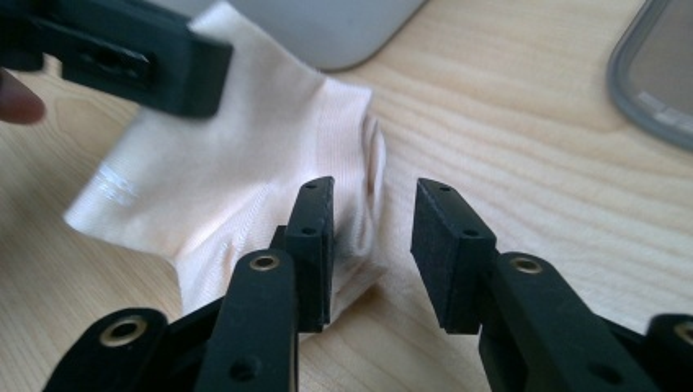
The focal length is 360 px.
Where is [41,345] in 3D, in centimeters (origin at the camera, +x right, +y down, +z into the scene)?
(-11.5, 5.6, 13.3)

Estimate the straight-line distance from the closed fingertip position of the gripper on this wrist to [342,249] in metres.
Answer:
0.02

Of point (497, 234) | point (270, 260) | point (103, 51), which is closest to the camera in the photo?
point (270, 260)

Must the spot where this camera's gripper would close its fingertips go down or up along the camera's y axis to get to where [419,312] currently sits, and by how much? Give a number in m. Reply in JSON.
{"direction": "down", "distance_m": 0.032}

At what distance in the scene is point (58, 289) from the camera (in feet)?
0.47

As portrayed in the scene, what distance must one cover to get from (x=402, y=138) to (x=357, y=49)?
0.174 feet

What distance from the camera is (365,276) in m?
0.10

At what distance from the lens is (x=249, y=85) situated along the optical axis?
3.80 inches

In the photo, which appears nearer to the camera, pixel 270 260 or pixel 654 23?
pixel 270 260

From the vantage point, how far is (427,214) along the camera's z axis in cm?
8.7

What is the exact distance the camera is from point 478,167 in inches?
5.51

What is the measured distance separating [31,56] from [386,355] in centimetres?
12.3

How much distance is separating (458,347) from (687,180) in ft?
0.33

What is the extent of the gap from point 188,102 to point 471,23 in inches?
6.11

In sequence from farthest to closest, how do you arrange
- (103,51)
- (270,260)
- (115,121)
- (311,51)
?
(115,121)
(311,51)
(103,51)
(270,260)

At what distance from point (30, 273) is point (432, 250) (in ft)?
0.56

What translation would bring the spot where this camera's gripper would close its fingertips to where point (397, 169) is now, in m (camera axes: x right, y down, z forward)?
(0.013, -0.018, 0.034)

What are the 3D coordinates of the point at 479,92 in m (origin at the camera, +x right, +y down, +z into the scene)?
(0.061, -0.047, 0.161)

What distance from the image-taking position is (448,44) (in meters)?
0.18

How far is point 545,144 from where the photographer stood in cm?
14.0

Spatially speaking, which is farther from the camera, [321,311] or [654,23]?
[654,23]

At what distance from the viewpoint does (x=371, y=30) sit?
170mm

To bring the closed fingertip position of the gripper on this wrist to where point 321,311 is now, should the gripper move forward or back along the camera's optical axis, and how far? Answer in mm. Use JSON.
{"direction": "back", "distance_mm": 38}

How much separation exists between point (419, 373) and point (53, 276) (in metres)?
0.15

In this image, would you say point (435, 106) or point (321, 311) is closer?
point (321, 311)

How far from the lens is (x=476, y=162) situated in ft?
0.46

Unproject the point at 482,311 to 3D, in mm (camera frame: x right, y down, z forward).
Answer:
(27, 23, 71)
